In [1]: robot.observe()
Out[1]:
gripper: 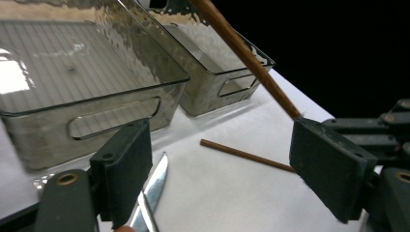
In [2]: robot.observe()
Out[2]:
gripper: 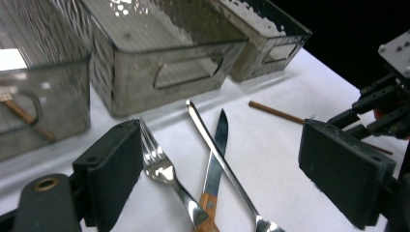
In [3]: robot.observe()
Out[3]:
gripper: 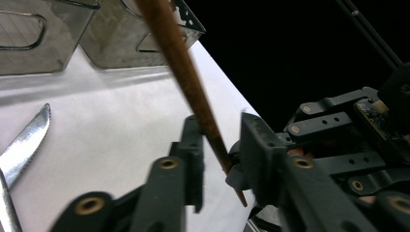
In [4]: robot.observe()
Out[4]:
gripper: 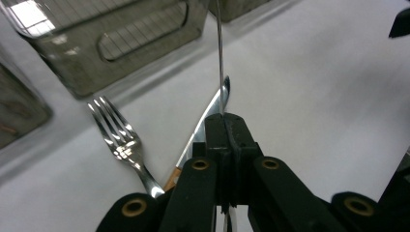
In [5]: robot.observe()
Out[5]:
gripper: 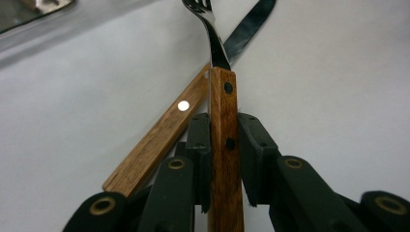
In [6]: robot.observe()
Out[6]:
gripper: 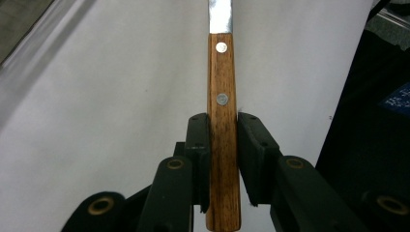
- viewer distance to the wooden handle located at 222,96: 9 cm
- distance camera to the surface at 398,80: 22 cm
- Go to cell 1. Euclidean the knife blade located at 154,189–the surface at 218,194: 7 cm
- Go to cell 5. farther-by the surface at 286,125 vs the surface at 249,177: 6 cm
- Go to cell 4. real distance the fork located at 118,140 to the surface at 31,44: 9 cm
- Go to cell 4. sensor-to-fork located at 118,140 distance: 18 cm
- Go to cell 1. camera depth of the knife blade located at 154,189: 20 cm
